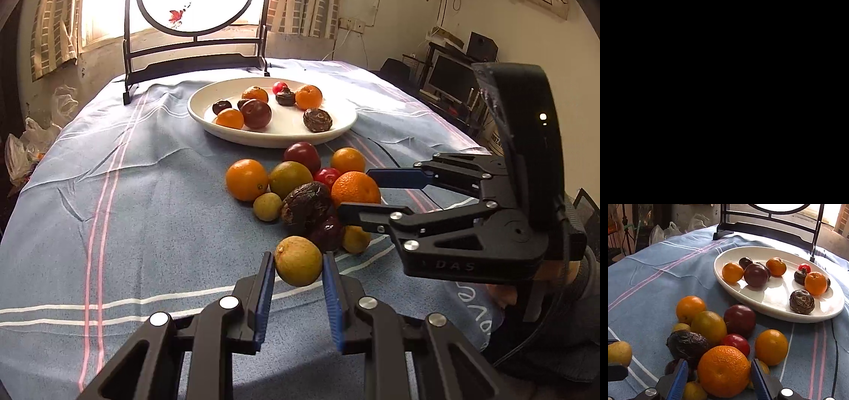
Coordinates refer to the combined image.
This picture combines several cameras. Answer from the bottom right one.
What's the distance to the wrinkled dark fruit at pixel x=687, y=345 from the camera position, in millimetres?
About 128 mm from the camera.
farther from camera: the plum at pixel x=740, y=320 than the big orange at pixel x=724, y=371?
Yes
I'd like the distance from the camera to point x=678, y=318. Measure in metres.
0.185 m from the camera.
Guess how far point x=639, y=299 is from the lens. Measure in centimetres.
23.3 cm, roughly.
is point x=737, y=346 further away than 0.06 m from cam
Yes
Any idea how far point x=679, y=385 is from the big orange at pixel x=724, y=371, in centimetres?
My estimate is 3.5 cm.
